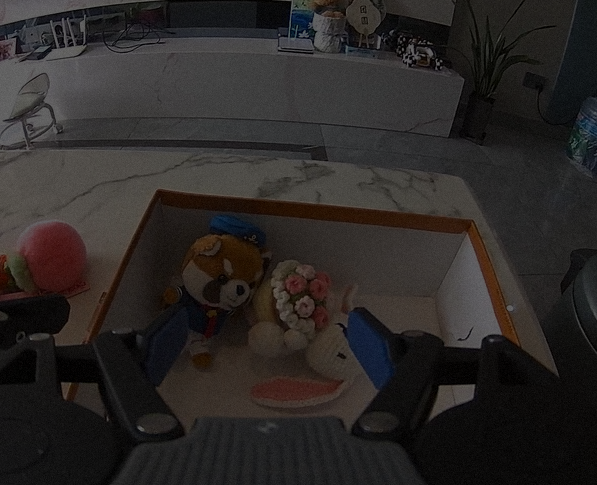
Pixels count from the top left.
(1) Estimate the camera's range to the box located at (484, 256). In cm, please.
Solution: 30.1 cm.
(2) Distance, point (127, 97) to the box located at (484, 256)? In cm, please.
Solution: 158.6 cm.
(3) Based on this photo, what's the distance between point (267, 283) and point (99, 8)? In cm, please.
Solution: 177.8 cm.
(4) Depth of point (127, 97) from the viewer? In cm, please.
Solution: 144.1 cm.
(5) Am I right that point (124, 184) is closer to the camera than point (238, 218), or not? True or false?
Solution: False.
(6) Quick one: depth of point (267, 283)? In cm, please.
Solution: 31.7 cm.
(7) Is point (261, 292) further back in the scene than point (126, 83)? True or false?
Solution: False.
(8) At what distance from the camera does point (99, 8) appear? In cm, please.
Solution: 135.4 cm.
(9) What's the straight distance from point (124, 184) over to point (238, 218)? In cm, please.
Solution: 27.3 cm.
